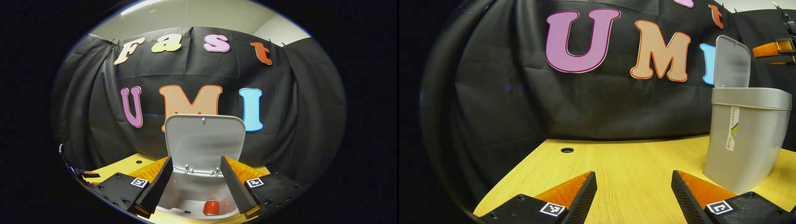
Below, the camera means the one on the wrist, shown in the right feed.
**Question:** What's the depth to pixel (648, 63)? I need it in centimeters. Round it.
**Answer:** Looking through the camera, pixel (648, 63) is about 56 centimeters away.

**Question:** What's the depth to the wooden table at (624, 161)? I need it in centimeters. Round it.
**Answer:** Looking through the camera, the wooden table at (624, 161) is about 45 centimeters away.

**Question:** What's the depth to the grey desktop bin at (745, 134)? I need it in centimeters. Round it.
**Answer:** Looking through the camera, the grey desktop bin at (745, 134) is about 17 centimeters away.

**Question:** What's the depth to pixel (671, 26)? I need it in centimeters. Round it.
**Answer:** Looking through the camera, pixel (671, 26) is about 54 centimeters away.

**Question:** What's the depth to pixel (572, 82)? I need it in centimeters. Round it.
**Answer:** Looking through the camera, pixel (572, 82) is about 57 centimeters away.

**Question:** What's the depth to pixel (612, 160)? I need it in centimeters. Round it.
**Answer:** Looking through the camera, pixel (612, 160) is about 47 centimeters away.

